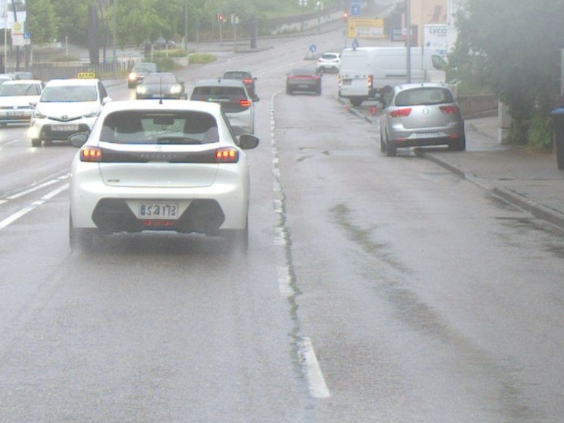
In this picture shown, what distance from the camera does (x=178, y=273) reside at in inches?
848

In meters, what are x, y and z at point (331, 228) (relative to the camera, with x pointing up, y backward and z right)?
(-0.20, -28.36, 0.57)

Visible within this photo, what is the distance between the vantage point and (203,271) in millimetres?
21783

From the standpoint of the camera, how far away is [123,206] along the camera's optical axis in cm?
2183

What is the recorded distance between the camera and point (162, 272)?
21.3 metres

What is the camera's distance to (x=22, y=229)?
88.9ft

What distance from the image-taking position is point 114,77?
61.3 metres

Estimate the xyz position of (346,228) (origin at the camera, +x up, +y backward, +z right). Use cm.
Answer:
(-20, -2837, 75)

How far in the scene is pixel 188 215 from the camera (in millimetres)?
21828

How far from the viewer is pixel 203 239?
71.5 feet

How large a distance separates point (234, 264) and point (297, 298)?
303 centimetres

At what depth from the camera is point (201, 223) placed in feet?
71.4

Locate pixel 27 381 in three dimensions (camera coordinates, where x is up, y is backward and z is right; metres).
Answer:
(-0.92, -13.27, -1.39)
